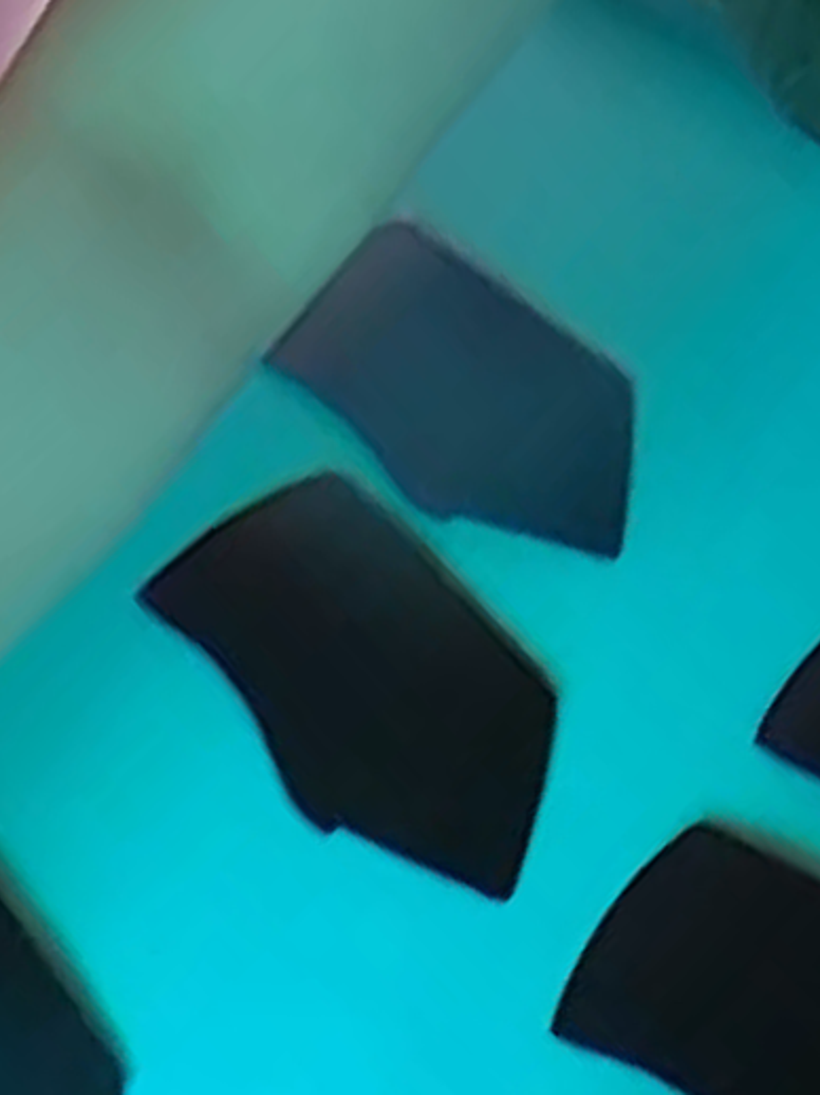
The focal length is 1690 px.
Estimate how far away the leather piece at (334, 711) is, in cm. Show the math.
Endpoints: (185, 548), (511, 895)
Physical size ≈ 13.2 cm
Apparent size = sqrt((511 - 185)^2 + (895 - 548)^2) = 476 px
Distance = focal length * physical size / apparent size = 1690 * 13.2 / 476 = 46.9 cm
